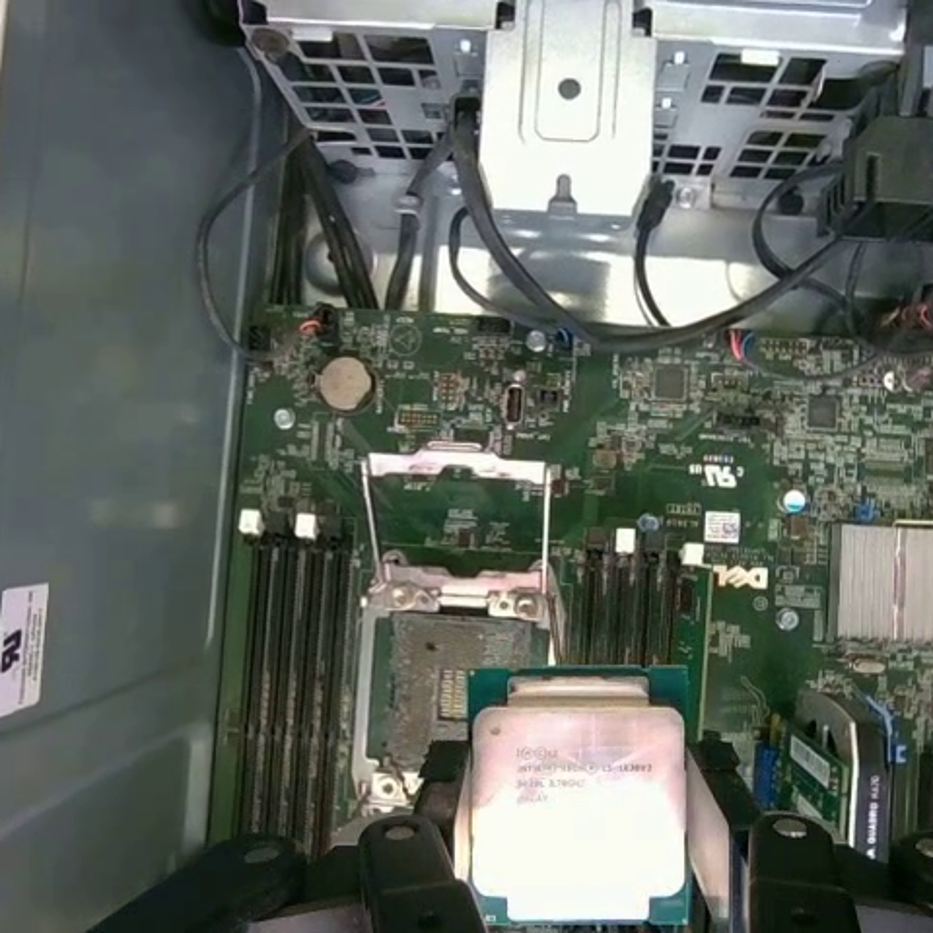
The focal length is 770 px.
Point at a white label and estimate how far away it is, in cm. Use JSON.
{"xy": [18, 652], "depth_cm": 18.1}
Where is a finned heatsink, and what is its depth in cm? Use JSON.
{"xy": [900, 586], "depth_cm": 27.8}
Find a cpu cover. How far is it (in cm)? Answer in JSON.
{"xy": [488, 465], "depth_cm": 24.8}
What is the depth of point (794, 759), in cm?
25.2
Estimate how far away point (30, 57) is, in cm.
16.3
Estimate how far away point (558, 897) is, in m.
0.154
